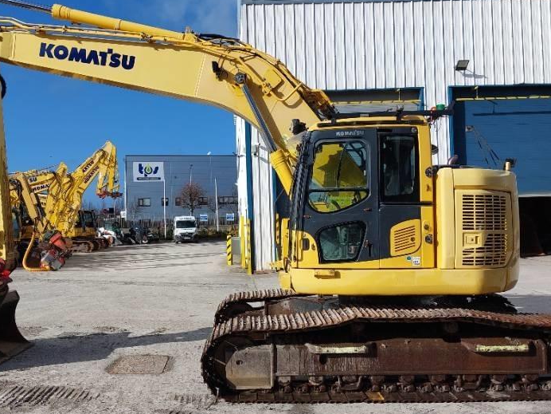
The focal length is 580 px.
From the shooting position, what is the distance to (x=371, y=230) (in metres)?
5.76

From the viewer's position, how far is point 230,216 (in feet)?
207

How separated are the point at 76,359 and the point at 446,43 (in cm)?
1534

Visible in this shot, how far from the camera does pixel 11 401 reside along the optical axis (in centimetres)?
570

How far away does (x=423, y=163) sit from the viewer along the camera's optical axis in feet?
19.2

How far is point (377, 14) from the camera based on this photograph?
18129 millimetres

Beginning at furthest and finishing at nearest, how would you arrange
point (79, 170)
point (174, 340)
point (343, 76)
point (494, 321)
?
1. point (79, 170)
2. point (343, 76)
3. point (174, 340)
4. point (494, 321)

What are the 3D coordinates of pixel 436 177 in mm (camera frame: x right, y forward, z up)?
(1620, 5895, 299)

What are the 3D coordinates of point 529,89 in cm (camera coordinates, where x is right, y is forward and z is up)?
(815, 1887, 377)

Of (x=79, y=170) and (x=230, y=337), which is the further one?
(x=79, y=170)

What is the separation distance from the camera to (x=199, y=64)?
23.4ft

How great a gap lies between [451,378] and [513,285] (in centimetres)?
124

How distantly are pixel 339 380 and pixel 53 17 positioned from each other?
5.60 meters

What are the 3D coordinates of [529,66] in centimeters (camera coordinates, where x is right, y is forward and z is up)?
(809, 1867, 447)

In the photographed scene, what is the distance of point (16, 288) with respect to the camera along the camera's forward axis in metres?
14.7

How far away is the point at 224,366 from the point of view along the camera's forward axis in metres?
5.66

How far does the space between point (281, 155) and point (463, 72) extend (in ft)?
44.0

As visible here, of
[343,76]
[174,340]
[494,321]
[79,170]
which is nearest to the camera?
[494,321]

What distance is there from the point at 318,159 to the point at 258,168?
38.6 ft

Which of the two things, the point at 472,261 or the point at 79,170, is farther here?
the point at 79,170

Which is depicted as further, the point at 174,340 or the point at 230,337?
the point at 174,340

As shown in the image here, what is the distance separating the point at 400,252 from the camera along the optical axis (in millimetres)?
5757

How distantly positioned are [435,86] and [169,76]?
42.9 feet
